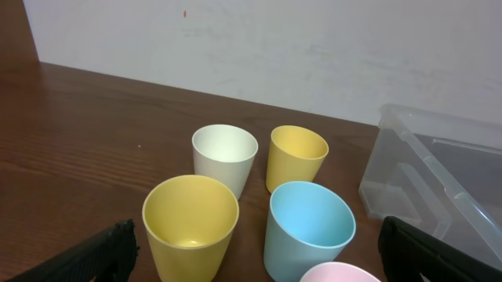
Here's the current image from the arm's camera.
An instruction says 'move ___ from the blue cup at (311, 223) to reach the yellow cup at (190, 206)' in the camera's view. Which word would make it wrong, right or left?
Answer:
right
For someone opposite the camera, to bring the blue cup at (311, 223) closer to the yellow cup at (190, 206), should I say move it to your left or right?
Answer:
right
